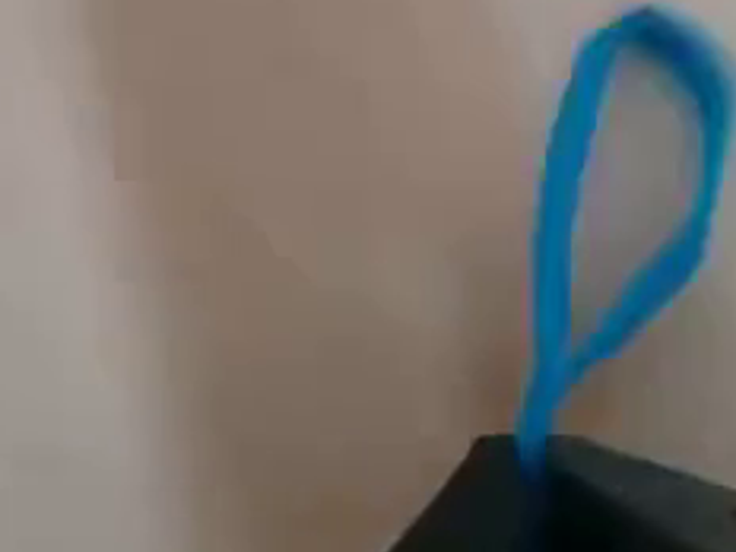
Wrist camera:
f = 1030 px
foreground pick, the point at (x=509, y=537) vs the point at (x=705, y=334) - the point at (x=509, y=537)
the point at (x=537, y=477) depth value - 9.3 centimetres
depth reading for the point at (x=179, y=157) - 12.0 centimetres
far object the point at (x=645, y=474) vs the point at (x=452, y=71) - the point at (x=452, y=71)
